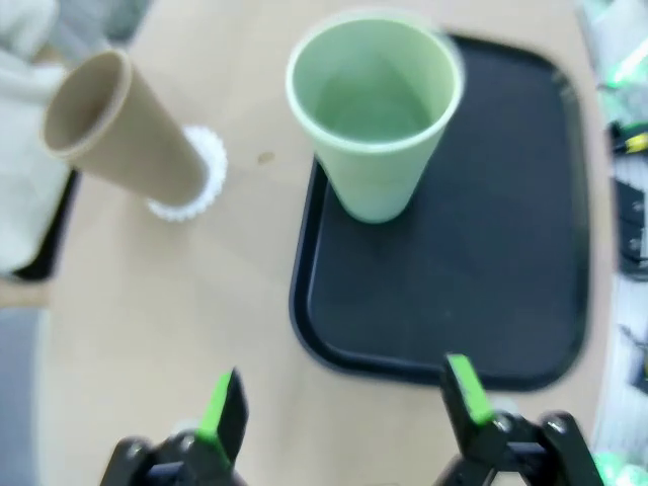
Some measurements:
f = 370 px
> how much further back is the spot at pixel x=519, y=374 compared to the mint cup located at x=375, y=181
0.069 m
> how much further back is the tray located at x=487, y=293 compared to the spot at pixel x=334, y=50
0.100 m
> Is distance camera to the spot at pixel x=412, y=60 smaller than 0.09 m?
No
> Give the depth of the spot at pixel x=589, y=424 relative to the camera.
0.250 m
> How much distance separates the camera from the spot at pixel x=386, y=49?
0.192 m
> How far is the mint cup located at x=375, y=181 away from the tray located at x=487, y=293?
0.160 m
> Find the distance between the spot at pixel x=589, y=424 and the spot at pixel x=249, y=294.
0.343 m
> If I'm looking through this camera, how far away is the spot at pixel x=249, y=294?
0.318 m
